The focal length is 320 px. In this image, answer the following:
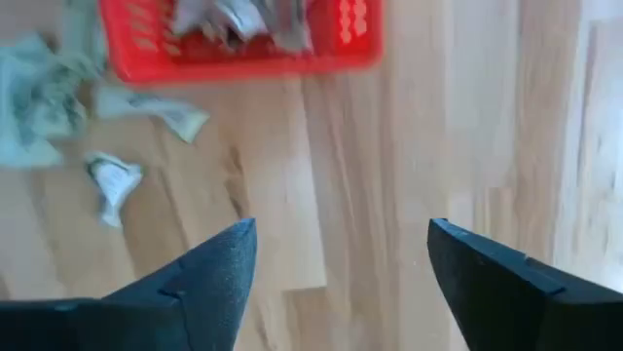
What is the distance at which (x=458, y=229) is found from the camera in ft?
0.306

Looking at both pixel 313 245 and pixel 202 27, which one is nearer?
pixel 202 27

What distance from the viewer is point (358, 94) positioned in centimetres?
19.4

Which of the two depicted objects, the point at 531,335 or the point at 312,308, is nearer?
the point at 531,335

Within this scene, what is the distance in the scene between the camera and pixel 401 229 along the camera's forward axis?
8.58 inches

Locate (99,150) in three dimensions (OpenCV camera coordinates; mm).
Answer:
(-134, -16, 196)

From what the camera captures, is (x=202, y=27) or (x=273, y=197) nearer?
(x=202, y=27)

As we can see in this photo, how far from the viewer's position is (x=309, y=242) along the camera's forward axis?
21.8 cm

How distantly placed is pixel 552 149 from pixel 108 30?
25.9cm

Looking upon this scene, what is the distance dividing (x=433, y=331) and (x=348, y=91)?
19.1 centimetres

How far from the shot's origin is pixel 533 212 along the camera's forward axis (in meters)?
0.219

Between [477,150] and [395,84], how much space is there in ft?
0.231

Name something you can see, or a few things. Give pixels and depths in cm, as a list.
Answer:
- basket (243, 39): 17.3 cm

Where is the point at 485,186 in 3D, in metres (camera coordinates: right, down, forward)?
(0.115, 0.007, 0.213)

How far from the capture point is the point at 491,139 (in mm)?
205

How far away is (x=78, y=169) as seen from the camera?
19.8cm

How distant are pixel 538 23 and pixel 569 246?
0.156 metres

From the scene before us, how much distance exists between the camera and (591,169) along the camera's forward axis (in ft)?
0.698
